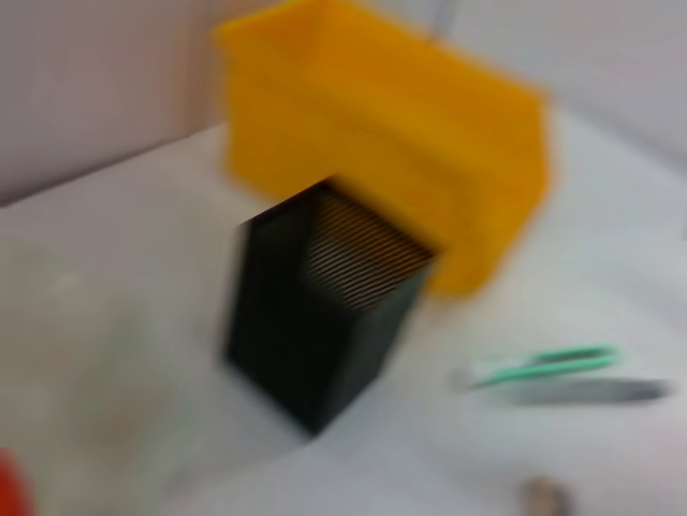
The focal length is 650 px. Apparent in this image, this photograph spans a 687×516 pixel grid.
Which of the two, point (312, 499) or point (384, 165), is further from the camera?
point (384, 165)

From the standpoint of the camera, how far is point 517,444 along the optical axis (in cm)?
39.3

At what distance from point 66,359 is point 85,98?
0.18 meters

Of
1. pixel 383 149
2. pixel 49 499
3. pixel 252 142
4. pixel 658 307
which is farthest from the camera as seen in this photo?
pixel 658 307

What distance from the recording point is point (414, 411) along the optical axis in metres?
0.39

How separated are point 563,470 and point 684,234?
34.6cm

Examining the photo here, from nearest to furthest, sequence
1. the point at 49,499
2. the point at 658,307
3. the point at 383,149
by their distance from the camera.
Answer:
the point at 49,499 → the point at 383,149 → the point at 658,307

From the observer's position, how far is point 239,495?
32.4cm

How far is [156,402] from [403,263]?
148 millimetres

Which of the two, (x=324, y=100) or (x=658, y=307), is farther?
(x=658, y=307)

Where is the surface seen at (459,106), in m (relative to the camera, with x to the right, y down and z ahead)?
(0.092, -0.114, 0.486)

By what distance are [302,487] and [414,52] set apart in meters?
0.32

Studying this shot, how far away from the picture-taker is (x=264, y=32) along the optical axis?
45.5 cm

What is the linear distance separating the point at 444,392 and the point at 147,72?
11.52 inches

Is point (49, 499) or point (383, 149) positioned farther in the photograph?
point (383, 149)

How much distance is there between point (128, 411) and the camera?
1.089ft

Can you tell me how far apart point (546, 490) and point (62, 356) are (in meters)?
0.28

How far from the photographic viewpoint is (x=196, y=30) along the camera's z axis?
46.9 cm

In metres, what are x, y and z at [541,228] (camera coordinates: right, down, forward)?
(0.179, -0.028, 0.572)

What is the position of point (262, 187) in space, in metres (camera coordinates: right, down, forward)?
(-0.054, -0.053, 0.475)

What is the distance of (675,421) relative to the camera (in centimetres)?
44.4

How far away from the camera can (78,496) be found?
0.30 metres

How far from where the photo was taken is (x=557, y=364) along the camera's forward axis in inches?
17.35
